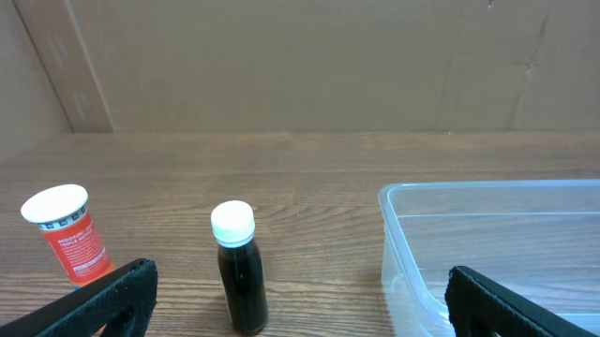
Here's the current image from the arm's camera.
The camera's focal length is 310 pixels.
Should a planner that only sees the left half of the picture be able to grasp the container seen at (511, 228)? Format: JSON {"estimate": "no"}
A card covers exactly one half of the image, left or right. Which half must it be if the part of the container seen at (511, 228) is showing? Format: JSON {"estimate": "left"}
